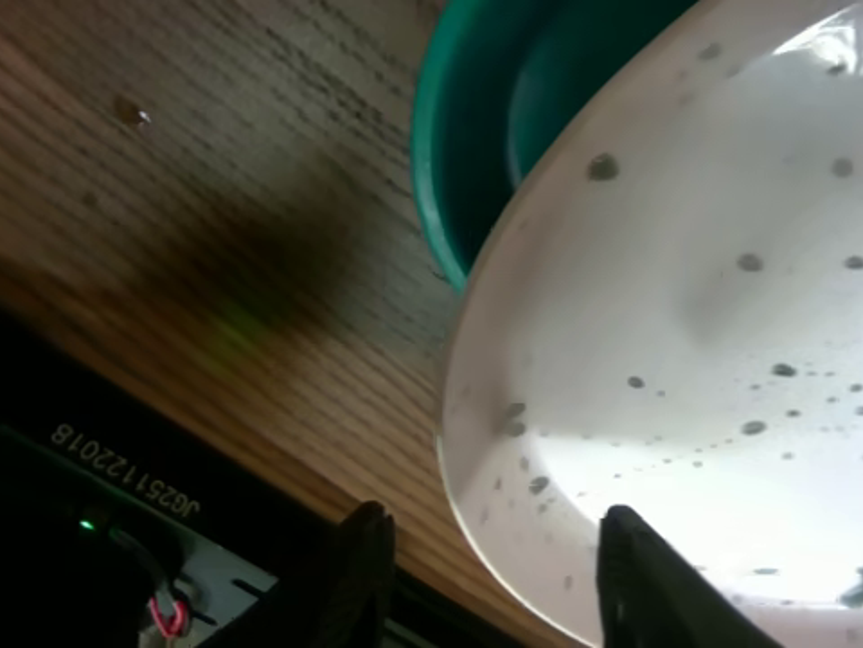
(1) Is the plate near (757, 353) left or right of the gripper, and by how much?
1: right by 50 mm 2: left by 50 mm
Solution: 1: right by 50 mm
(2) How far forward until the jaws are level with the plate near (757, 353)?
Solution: 25 mm
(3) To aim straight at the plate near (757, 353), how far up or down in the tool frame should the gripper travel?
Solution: up by 20 mm
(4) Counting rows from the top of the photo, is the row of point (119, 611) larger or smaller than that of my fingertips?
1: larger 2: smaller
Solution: 1: larger
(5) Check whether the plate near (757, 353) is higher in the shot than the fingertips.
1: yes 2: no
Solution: 1: yes
